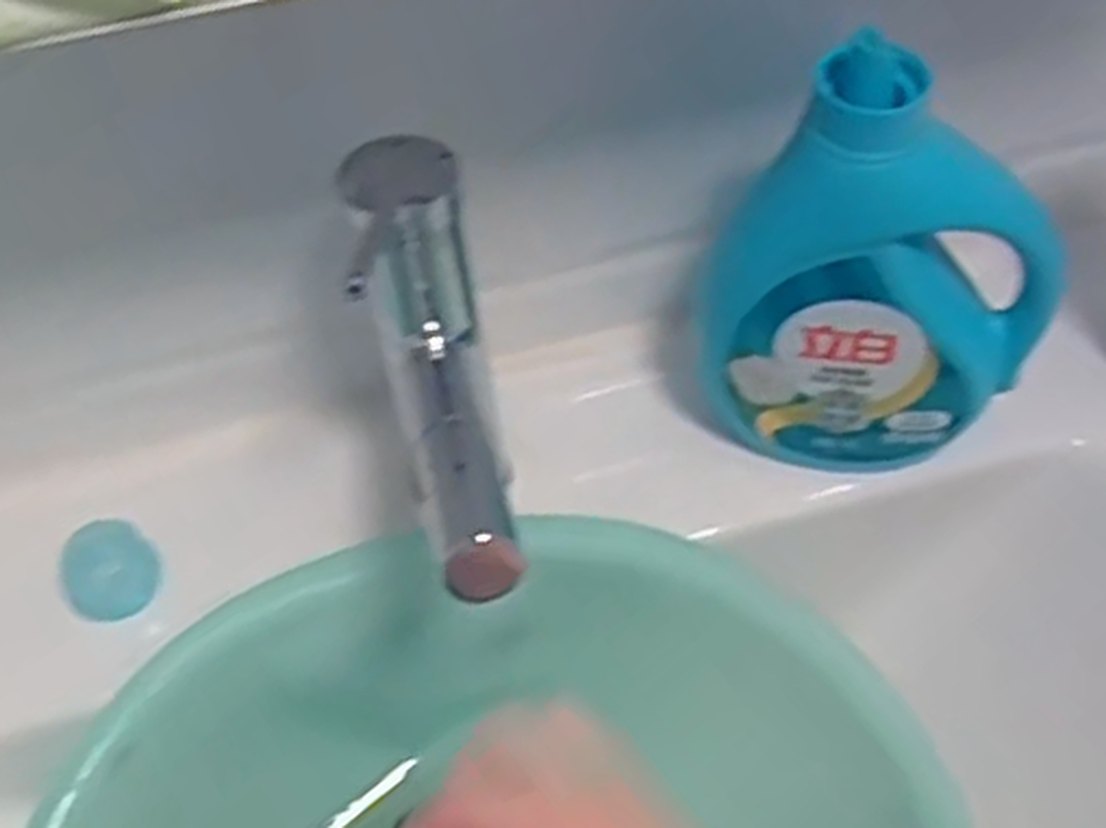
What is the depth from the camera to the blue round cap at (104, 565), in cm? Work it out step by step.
Edge pixels: (57, 571), (163, 571)
Physical size across the line of sight ≈ 4.9 cm
Size in pixels = 163 - 57 = 106 px
Focal length ≈ 1280 px
Distance from the camera = focal length * physical size / size in pixels = 1280 * 4.9 / 106 = 59.2 cm
